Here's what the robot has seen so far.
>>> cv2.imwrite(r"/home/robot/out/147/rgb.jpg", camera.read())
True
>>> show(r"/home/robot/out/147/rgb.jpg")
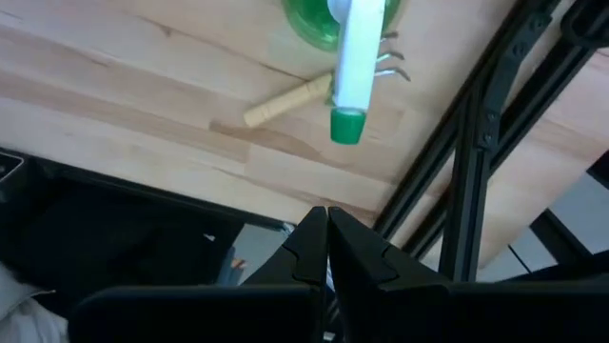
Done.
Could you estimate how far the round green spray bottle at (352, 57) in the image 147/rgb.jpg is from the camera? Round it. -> roughly 12 centimetres
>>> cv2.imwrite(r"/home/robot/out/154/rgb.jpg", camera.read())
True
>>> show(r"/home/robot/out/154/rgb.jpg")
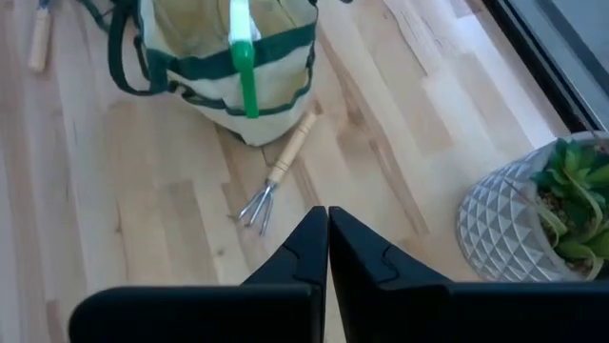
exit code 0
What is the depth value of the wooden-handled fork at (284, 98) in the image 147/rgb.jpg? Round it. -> roughly 29 centimetres
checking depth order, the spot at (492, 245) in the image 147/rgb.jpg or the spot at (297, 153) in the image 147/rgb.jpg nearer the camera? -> the spot at (297, 153) in the image 147/rgb.jpg
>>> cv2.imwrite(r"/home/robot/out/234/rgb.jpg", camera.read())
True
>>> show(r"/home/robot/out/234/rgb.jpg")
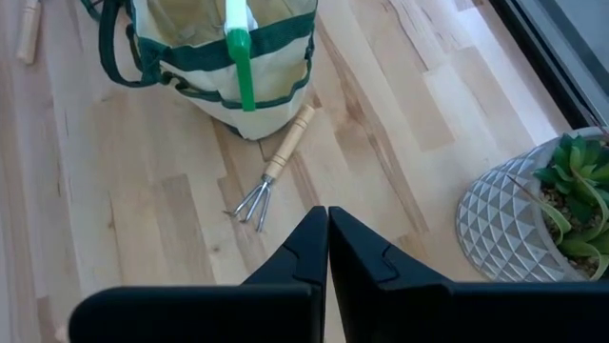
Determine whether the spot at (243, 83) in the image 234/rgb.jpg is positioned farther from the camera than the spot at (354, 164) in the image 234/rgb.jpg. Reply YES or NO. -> NO
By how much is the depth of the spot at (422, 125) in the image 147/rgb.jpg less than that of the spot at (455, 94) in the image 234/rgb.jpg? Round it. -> 7 centimetres
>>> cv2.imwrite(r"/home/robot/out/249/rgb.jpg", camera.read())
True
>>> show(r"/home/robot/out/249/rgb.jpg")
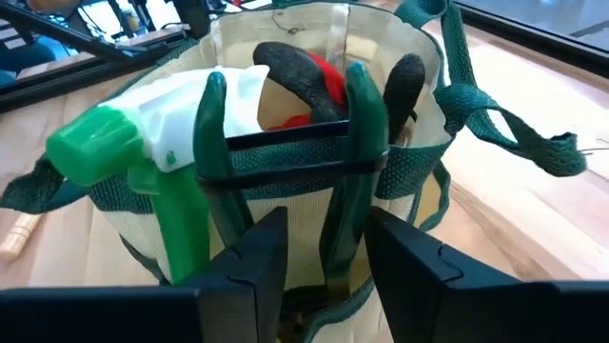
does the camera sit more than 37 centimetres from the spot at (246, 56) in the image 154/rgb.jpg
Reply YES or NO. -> NO
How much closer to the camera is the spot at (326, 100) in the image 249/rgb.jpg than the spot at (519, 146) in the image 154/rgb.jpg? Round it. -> 19 centimetres
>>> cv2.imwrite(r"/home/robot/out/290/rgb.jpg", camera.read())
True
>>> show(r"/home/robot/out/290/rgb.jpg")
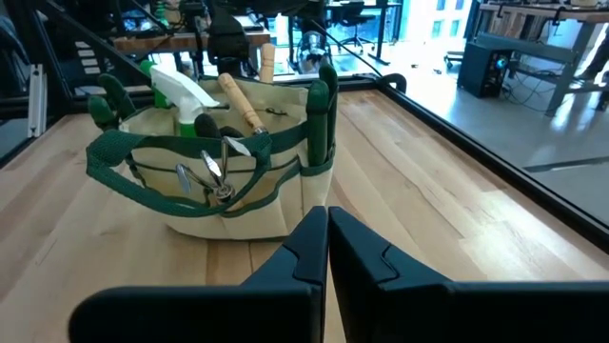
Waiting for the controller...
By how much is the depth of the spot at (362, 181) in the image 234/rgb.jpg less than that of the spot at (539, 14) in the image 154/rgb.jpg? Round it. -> 8 centimetres
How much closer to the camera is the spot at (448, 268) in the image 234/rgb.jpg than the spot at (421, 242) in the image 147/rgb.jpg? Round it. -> 6 centimetres
